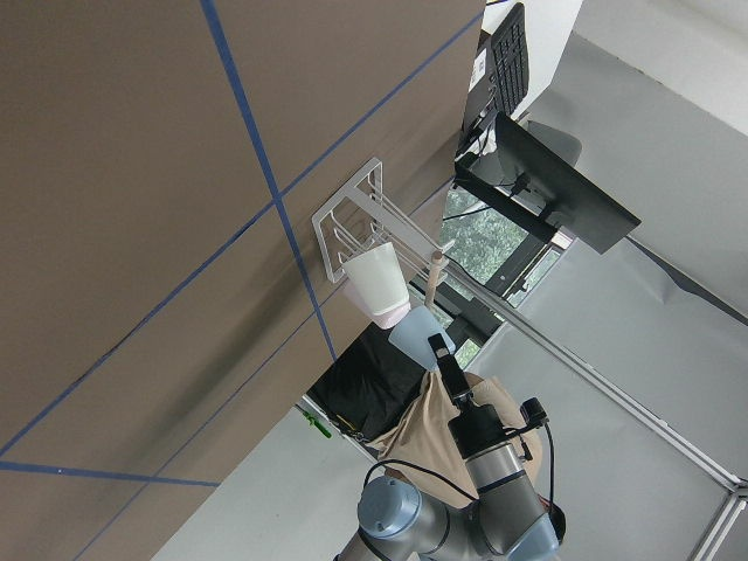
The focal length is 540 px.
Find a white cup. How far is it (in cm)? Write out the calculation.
Position in the image: (375, 274)
Edges: (365, 253), (393, 308)
Apparent span = √((393 - 365)² + (308 - 253)²) = 62 px
Real span ≈ 8.2 cm
Depth = focal length × real span / apparent span = 540 × 8.2 / 62 = 71.4 cm
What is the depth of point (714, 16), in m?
2.152
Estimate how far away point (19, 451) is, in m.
0.553
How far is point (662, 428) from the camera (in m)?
1.275
